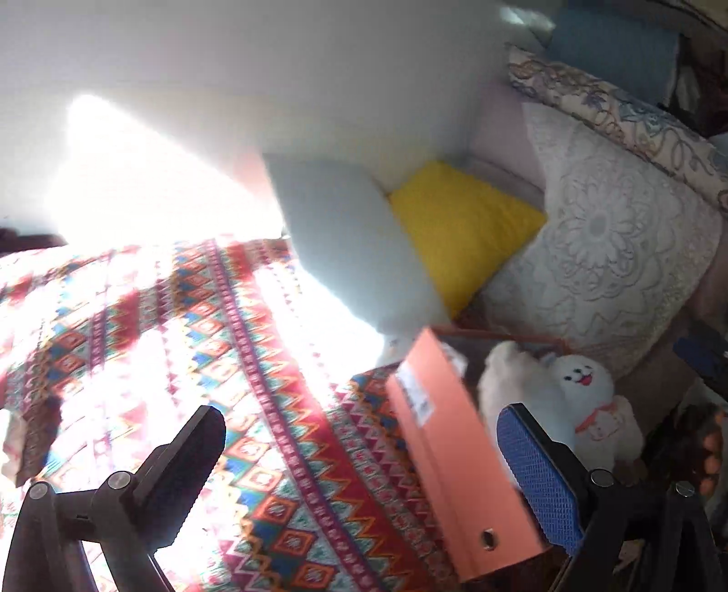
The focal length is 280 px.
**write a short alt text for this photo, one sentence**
a robot gripper's view of a sunlit patterned cloth with cushions and white plush toys in a box file beside it.

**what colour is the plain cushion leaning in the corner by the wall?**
mustard yellow

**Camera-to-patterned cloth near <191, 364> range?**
290 millimeters

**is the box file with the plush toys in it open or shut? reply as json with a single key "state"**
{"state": "open"}

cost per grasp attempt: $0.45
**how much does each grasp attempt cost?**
$0.45

